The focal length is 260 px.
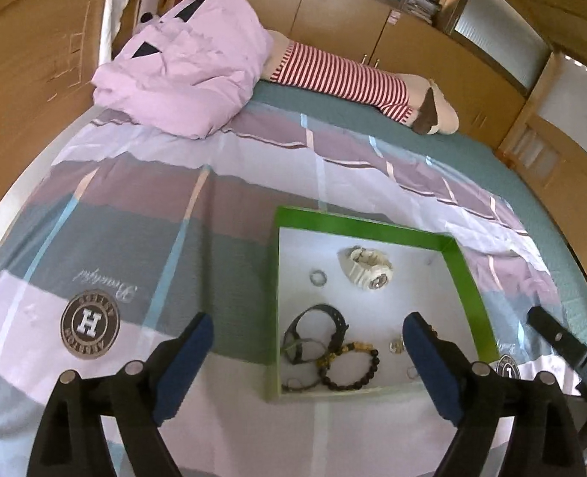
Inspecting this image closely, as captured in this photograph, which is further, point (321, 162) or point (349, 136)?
point (349, 136)

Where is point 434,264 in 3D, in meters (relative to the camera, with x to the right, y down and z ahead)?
(0.226, 0.042, 0.379)

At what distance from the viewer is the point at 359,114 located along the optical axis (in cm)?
79.6

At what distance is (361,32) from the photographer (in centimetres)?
84.8

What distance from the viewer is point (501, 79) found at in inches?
35.49

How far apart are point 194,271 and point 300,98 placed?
687 millimetres

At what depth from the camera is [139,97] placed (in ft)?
1.22

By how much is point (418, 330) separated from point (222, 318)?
21.8cm

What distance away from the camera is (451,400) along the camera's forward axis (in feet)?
0.20

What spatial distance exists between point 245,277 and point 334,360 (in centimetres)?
13.8

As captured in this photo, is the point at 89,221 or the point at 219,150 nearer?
the point at 89,221

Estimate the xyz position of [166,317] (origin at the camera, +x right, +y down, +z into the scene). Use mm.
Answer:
(-134, 82, 245)

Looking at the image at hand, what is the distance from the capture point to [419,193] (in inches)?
21.25

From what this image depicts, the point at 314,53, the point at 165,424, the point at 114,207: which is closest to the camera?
the point at 165,424

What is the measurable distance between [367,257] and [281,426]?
9.01 inches

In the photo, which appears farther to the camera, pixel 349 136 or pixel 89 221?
pixel 349 136

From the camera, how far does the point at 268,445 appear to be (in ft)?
0.61

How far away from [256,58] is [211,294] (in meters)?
0.63

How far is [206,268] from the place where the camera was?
0.963 feet

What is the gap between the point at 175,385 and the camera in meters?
0.07

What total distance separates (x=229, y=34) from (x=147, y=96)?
0.993 feet

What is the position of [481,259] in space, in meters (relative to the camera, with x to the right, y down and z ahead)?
(0.389, 0.042, 0.443)

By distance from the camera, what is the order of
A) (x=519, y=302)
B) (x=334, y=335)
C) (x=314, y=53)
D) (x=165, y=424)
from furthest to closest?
(x=314, y=53), (x=519, y=302), (x=334, y=335), (x=165, y=424)
